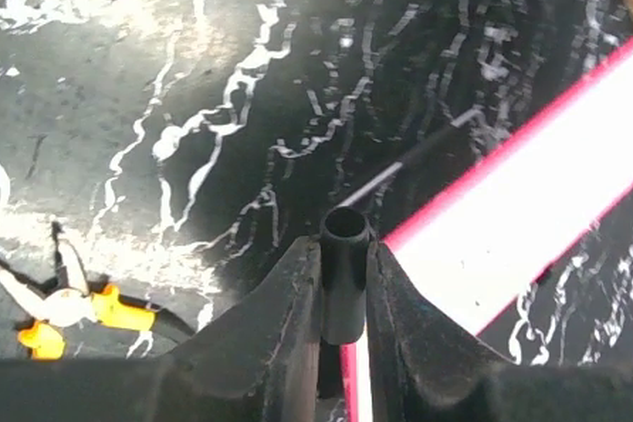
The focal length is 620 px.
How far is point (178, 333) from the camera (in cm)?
36.7
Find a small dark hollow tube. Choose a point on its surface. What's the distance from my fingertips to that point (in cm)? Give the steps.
Where the fingertips would meet: pixel (340, 251), depth ≈ 14.9 cm
Small dark hollow tube: pixel (347, 235), depth ≈ 14.1 cm
Ahead = object depth - fingertip depth = 14.1 - 14.9 = -0.8 cm
Right of the fingertips ≈ 0.2 cm
Down from the fingertips ≈ -0.5 cm
Distance = √(ahead² + right² + down²) = √((-0.8)² + 0.2² + (-0.5)²) = 1.0 cm
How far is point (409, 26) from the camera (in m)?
0.422
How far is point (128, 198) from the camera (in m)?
0.339
